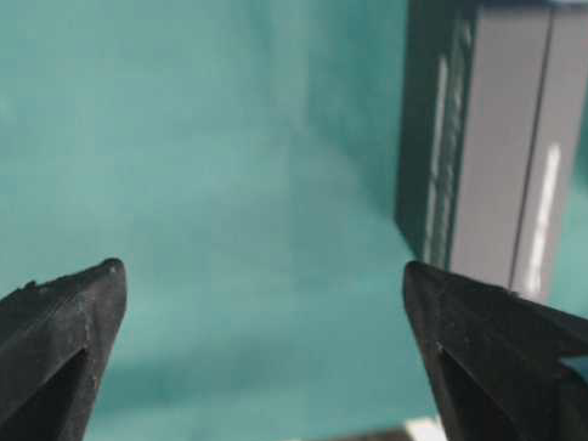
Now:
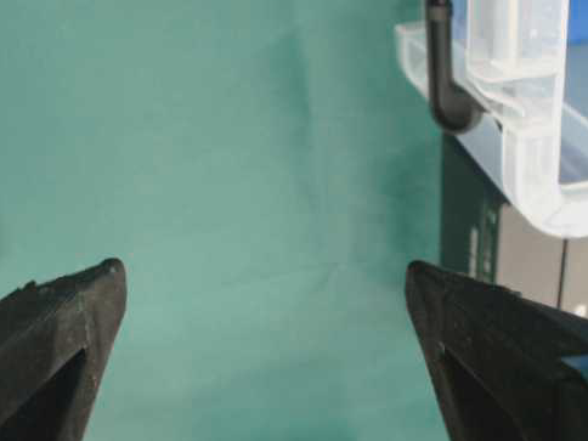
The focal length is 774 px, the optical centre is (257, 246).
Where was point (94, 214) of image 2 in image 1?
[20, 44]
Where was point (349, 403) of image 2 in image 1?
[299, 287]
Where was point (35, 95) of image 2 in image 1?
out of view
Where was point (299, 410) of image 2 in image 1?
[245, 292]
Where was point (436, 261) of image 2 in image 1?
[398, 124]
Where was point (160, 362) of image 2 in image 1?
[94, 229]
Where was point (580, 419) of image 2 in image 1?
on the gripper
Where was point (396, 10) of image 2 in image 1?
out of view
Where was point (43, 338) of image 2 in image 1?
on the gripper
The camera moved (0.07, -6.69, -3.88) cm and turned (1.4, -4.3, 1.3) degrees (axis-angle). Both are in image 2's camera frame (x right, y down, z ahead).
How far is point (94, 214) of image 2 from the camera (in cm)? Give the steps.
Same point in image 1: (20, 44)
Lens distortion: small
Without the rotation = (20, 44) rotated by (-1.4, 4.3, -1.3) degrees = (79, 73)
Parallax in y = 73 - 214 = -141 px
Pixels from centre = 73 - 246 = -173 px
Depth = (focal length × move down - pixels from centre × move ahead) / parallax = (774 × (-6.69) - (-173) × (-3.88)) / (-141) = (-5178.06 - 671.24) / (-141) = -5849.3 / (-141) = 41.5 cm
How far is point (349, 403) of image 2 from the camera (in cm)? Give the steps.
Same point in image 1: (299, 287)
Lens distortion: small
Without the rotation = (299, 287) rotated by (-1.4, 4.3, -1.3) degrees = (359, 305)
Parallax in y = 305 - 403 = -98 px
Pixels from centre = 305 - 246 = 59 px
Depth = (focal length × move down - pixels from centre × move ahead) / parallax = (774 × (-6.69) - 59 × (-3.88)) / (-98) = (-5178.06 - (-228.92)) / (-98) = -4949.14 / (-98) = 50.5 cm
